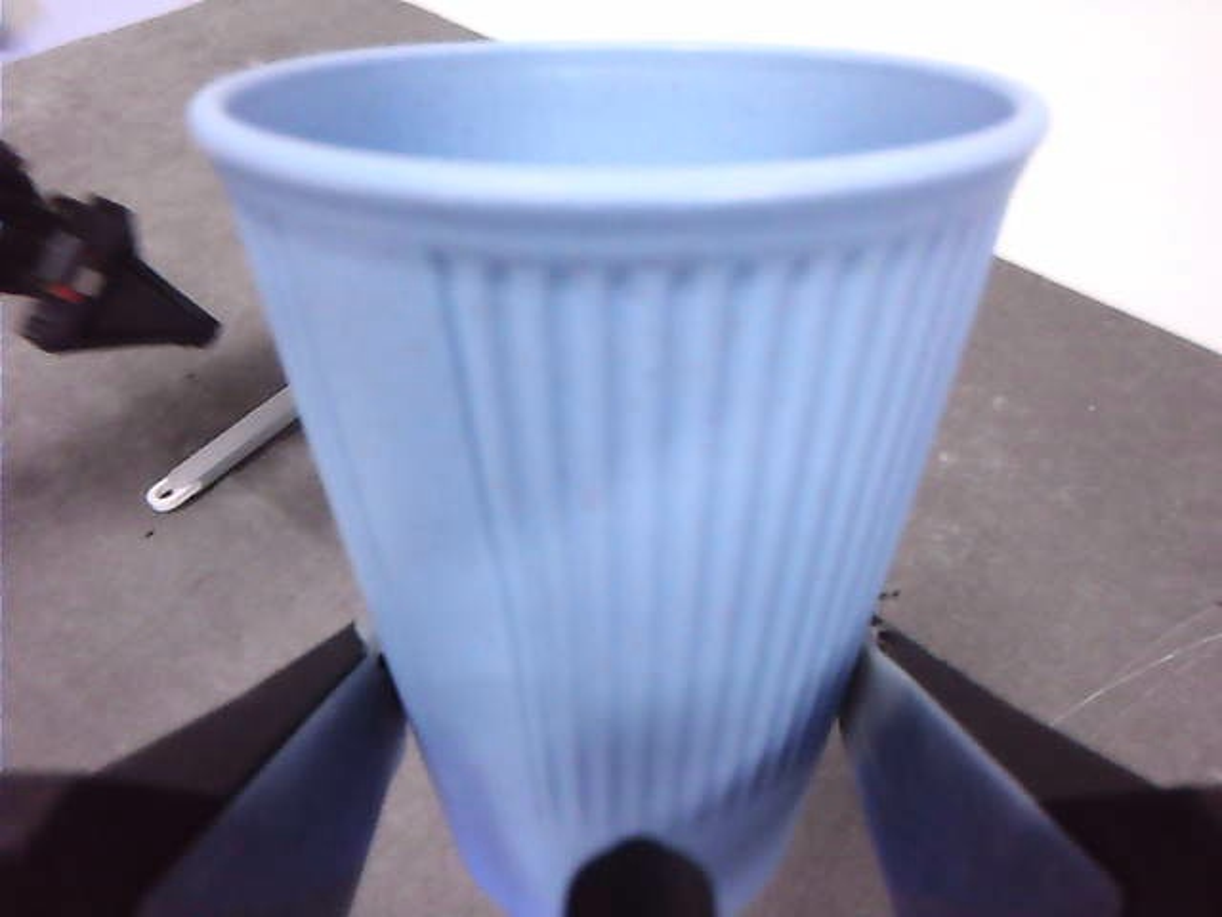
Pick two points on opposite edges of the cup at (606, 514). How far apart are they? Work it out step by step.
Real size ≈ 9.4 cm
Endpoints: (599, 851), (618, 49)
Size in the image = √((618 − 599)² + (851 − 49)²) = 802 px
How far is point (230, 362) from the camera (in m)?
0.555
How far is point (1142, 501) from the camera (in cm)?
58.5
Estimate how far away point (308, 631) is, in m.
0.441
